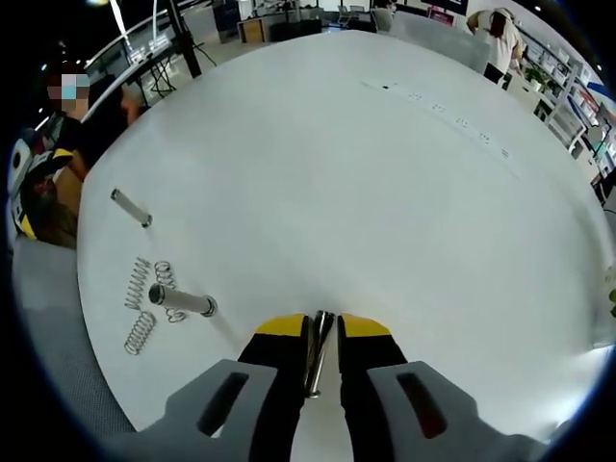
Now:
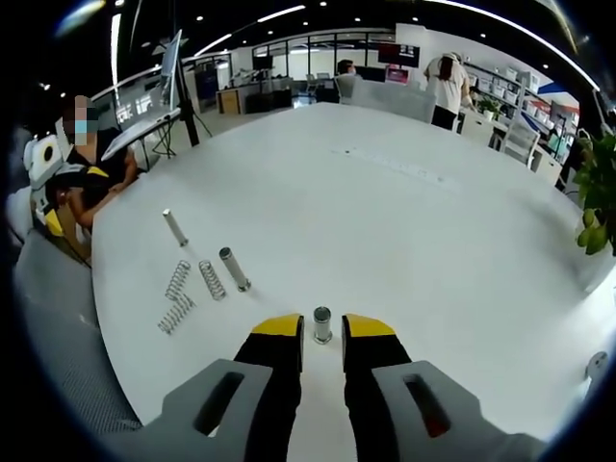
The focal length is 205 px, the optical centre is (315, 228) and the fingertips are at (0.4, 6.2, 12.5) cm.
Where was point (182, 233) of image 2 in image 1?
[143, 211]
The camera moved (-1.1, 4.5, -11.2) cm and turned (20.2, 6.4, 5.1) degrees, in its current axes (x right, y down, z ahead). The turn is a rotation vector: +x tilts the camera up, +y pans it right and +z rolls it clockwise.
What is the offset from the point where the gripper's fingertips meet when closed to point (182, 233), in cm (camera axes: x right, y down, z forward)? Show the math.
Same point in image 1: (143, 211)
Lens distortion: too large to triangulate
Depth by eye ≈ 24.3 cm
Right of the camera ≈ -18.7 cm
Down from the camera ≈ 0.7 cm
Offset = (right, down, depth) - fingertips = (-18.7, 0.7, 24.3) - (0.4, 6.2, 12.5) = (-19.1, -5.5, 11.8) cm
Between the fingers? no
